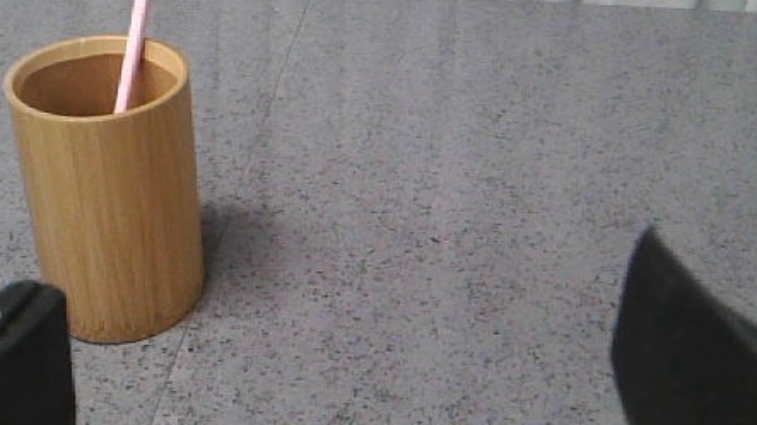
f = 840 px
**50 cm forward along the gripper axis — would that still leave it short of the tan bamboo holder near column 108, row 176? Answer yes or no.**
No.

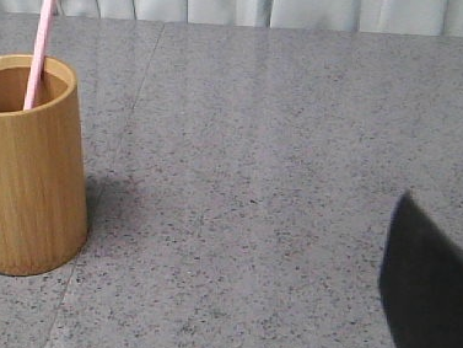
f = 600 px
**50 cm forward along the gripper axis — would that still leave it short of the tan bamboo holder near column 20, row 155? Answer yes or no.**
No.

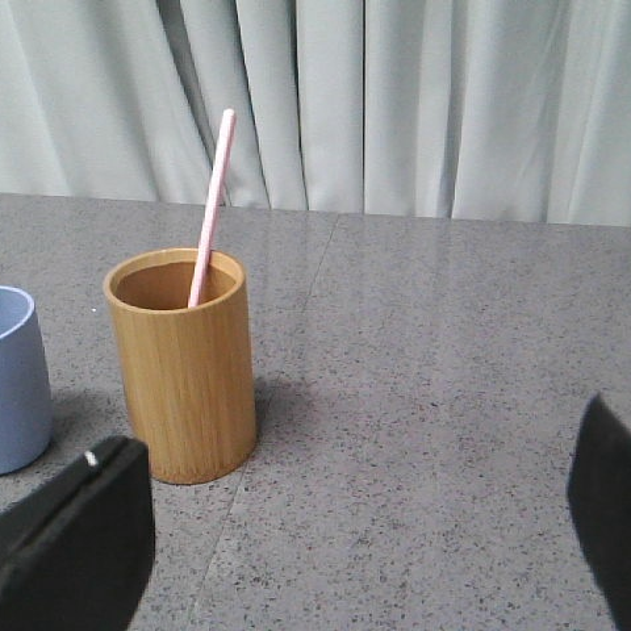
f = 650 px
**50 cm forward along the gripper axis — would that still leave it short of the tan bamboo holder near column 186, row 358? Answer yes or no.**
No.

